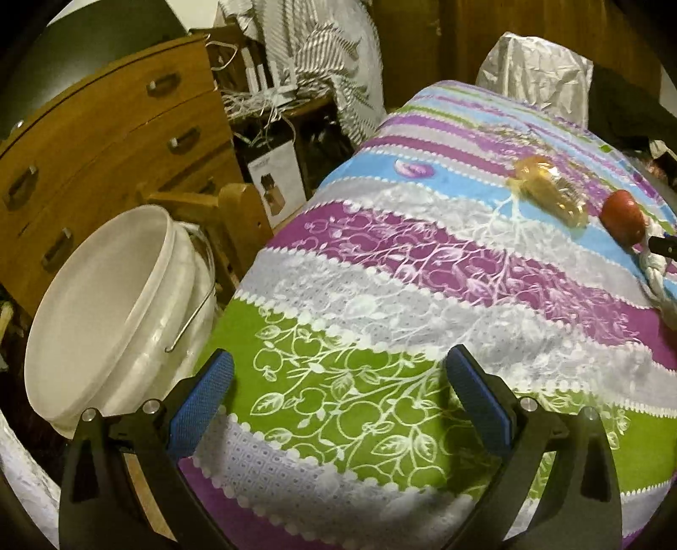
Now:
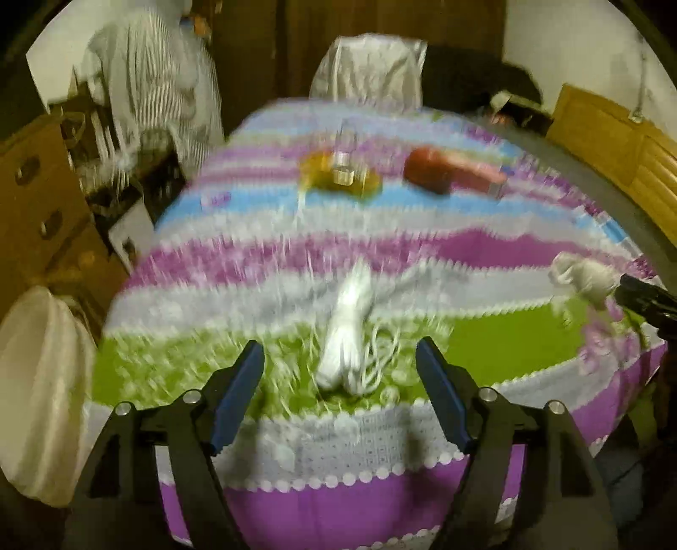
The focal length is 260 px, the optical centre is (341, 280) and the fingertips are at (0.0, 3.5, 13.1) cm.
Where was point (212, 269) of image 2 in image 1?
[424, 265]
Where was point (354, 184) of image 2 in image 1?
[570, 209]
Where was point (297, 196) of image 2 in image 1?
[510, 201]
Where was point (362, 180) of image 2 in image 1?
[579, 209]
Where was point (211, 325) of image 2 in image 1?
[430, 348]
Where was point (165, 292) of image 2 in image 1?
[354, 274]
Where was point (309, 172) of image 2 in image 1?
[525, 177]
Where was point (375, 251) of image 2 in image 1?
[588, 306]
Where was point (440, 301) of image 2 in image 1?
[631, 389]
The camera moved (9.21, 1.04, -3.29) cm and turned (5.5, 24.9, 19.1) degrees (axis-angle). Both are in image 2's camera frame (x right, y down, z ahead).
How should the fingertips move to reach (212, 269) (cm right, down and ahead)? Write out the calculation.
Match in image 1: (424, 265)
Lens distortion: too large to triangulate
Depth ≈ 21.3 cm
Right of the camera ≈ -11.5 cm
Down from the camera ≈ -1.0 cm
From the fingertips = (right, down, depth) - fingertips = (-11.5, -1.0, 21.3) - (0.0, 3.5, 13.1) = (-11.5, -4.5, 8.2) cm
Between the fingers? no
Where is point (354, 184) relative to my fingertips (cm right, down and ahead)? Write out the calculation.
Match in image 1: (570, 209)
Lens distortion: too large to triangulate
Depth ≈ 31.7 cm
Right of the camera ≈ 1.7 cm
Down from the camera ≈ -12.3 cm
From the fingertips = (right, down, depth) - fingertips = (1.7, -12.3, 31.7) - (0.0, 3.5, 13.1) = (1.7, -15.8, 18.6) cm
Between the fingers? no
